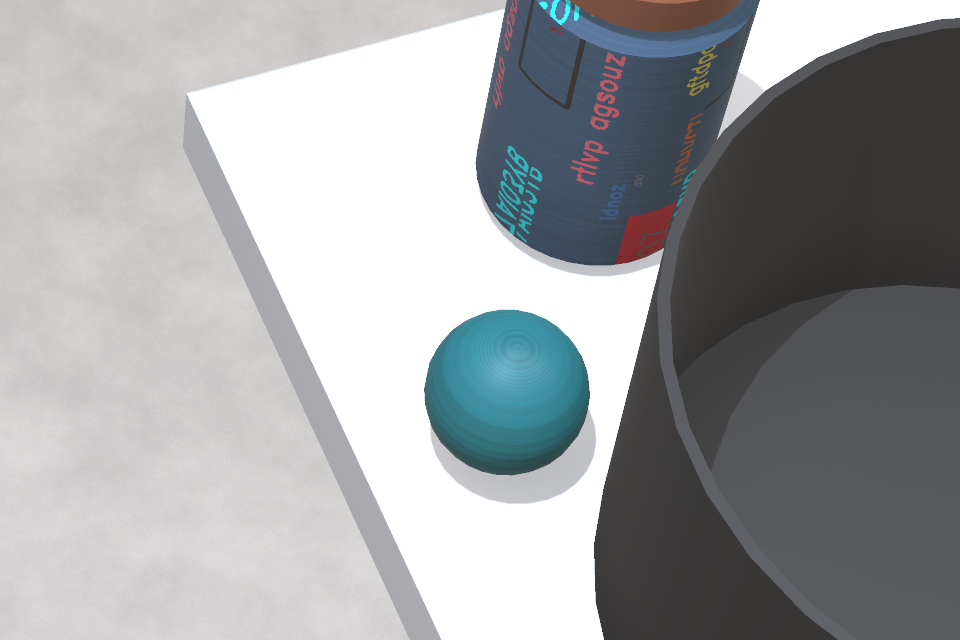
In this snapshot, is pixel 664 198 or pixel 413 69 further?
pixel 413 69

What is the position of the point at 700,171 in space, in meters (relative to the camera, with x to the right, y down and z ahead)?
(0.052, -0.035, 0.698)

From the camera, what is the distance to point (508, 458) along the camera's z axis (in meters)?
0.756

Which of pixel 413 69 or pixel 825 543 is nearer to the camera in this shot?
pixel 825 543

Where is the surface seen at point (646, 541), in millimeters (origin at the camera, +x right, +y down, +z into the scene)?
(39, 52, 700)

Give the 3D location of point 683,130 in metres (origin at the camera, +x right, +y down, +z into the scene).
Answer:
(0.053, -0.049, 0.770)

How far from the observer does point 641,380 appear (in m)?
0.697

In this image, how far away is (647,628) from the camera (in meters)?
0.716

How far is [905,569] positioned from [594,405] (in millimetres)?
93

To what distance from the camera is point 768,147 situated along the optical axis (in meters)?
0.733

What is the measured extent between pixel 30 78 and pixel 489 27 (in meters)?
0.922

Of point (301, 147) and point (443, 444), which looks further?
point (301, 147)

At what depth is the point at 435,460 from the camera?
781 mm

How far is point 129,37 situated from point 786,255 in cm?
103.1

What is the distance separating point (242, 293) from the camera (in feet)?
5.508

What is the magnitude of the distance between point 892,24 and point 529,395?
20.3cm

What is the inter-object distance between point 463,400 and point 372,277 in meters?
0.071

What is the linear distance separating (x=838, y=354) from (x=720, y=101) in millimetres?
83

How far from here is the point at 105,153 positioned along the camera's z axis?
1721 mm

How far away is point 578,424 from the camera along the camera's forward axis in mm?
762

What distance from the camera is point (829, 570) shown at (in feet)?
2.533
